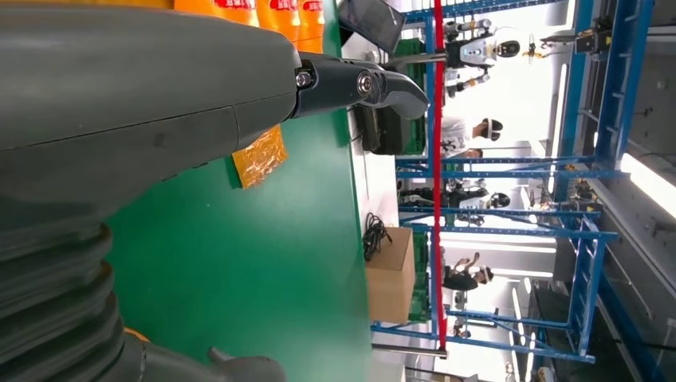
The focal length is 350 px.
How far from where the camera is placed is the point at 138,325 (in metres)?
0.300

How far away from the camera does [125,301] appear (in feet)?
0.947

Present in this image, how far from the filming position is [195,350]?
1.212ft
